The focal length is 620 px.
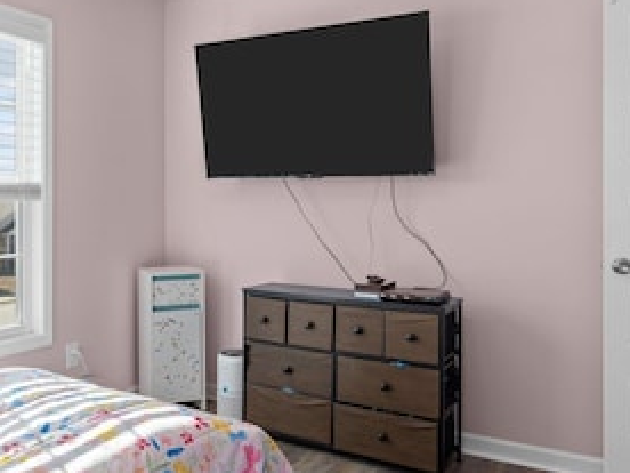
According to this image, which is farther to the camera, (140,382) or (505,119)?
(140,382)

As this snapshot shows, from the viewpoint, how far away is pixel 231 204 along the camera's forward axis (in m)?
3.84

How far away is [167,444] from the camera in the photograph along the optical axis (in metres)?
1.73

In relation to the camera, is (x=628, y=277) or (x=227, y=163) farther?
(x=227, y=163)

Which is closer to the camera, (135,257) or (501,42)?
(501,42)

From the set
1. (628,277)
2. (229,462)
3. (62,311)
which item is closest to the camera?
(229,462)

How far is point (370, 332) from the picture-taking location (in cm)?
303

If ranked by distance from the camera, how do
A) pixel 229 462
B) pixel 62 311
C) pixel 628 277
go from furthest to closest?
1. pixel 62 311
2. pixel 628 277
3. pixel 229 462

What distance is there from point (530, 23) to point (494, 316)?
1.42 metres

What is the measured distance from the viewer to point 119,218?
367cm

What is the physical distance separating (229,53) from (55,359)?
6.36 feet

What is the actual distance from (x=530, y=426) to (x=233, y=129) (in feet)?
7.10

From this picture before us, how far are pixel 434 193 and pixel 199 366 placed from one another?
5.74 ft

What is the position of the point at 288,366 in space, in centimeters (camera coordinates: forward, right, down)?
(324, -15, 66)

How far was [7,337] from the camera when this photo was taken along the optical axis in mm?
3035

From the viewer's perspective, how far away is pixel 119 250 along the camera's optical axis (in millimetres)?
3679

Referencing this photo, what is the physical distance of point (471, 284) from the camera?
10.6 feet

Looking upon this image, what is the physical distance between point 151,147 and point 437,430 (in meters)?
2.36

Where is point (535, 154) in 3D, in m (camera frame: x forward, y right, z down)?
(3.06, 1.03, -0.40)

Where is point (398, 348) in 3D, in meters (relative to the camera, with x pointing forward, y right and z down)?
(2.98, 0.37, 0.51)

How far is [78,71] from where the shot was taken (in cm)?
333

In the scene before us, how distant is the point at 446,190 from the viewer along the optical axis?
3.26 meters

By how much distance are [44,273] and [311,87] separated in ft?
5.65
